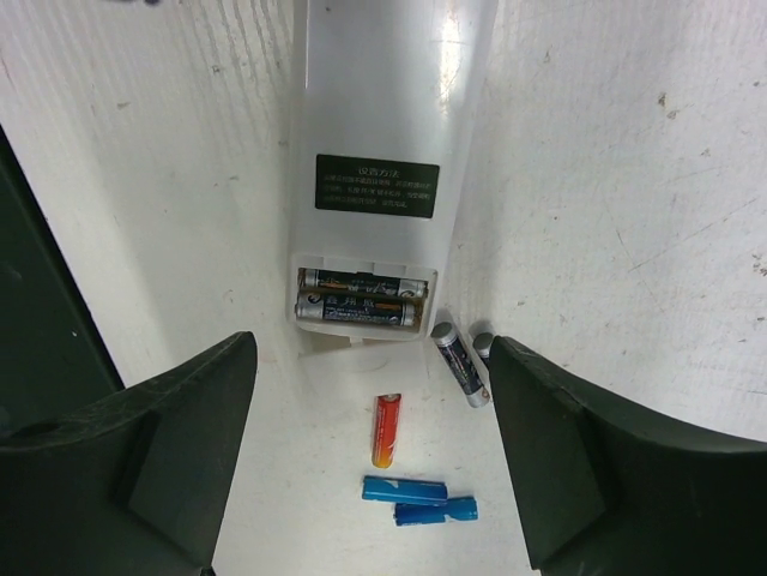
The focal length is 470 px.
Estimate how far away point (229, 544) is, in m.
0.271
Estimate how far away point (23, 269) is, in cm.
17.9
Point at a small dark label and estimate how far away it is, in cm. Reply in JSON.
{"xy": [352, 185], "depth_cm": 14.4}
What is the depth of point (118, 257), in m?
0.176
